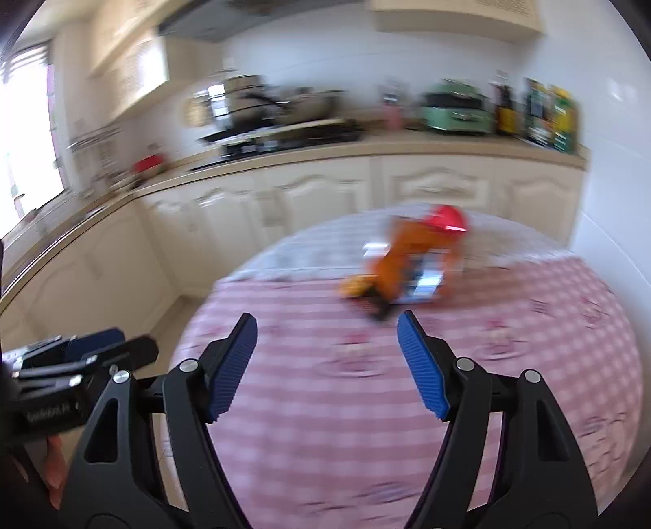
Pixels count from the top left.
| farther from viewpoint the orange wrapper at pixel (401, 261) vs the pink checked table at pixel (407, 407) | the orange wrapper |
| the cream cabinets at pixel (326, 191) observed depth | 79.7 cm |
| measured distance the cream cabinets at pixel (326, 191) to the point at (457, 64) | 94.0 cm |
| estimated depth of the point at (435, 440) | 12.9 cm |
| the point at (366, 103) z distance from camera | 105.4 cm |
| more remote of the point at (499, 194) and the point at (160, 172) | the point at (160, 172) |
